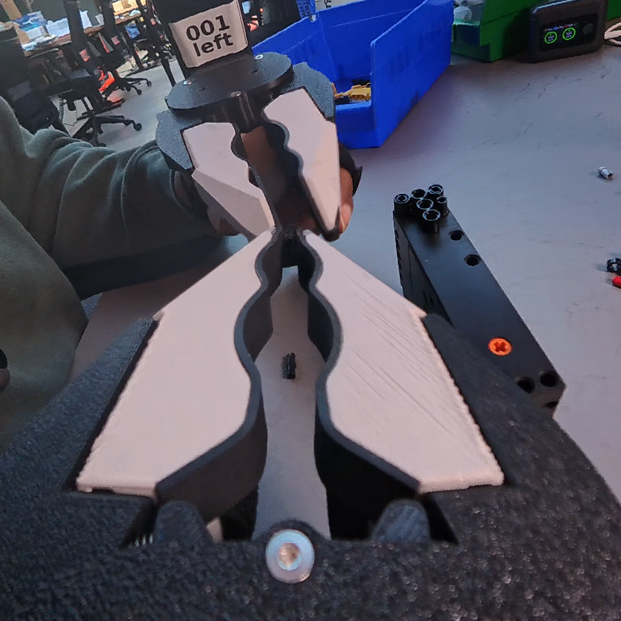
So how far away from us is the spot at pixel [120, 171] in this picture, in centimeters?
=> About 35.9 cm
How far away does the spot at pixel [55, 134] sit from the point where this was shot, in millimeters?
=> About 384 mm
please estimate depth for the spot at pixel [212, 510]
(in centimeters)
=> About 7.3 cm
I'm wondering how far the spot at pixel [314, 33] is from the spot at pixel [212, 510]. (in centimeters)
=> About 71.4 cm
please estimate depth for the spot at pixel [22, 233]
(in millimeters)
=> About 321 mm
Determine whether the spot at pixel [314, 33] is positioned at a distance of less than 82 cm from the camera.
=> Yes
